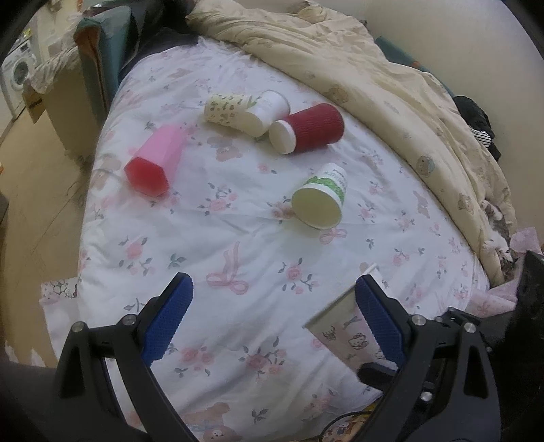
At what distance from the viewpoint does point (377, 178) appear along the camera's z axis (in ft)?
1.280

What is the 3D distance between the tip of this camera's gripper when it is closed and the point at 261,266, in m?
0.120

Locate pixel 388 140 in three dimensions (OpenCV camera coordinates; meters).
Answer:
(0.287, -0.193, 0.440)

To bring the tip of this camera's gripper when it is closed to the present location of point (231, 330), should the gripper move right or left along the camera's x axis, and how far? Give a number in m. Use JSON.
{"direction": "left", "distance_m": 0.044}

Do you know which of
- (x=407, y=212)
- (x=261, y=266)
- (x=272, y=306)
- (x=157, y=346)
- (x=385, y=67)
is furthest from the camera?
(x=385, y=67)

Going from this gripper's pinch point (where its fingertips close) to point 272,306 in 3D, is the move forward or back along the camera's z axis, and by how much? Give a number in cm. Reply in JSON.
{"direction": "forward", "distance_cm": 9.7}

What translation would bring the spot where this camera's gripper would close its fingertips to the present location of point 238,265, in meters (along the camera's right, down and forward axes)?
(-0.041, 0.020, 0.108)

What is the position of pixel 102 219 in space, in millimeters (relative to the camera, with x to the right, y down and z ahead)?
(-211, 1, 195)

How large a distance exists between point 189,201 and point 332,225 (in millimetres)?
194

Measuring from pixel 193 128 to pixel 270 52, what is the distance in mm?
403

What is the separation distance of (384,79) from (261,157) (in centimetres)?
64.9

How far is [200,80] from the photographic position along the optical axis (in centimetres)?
37.8

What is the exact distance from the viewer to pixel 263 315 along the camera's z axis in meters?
0.218

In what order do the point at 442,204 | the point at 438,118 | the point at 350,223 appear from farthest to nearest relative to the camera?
the point at 438,118 > the point at 442,204 > the point at 350,223

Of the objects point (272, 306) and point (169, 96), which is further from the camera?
point (169, 96)

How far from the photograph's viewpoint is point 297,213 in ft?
0.967

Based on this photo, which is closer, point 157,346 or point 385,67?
point 157,346

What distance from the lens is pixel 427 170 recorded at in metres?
0.398

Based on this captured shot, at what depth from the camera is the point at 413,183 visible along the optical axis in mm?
409

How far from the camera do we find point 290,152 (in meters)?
0.334

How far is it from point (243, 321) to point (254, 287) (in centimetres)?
4.2

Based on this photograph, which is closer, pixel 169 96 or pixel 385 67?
pixel 169 96

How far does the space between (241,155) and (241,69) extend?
0.331 m

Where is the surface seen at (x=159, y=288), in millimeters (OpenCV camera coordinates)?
(-123, 76, 194)

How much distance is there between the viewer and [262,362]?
189mm

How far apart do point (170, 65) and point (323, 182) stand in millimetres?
491

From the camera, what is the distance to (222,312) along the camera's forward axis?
0.205 metres
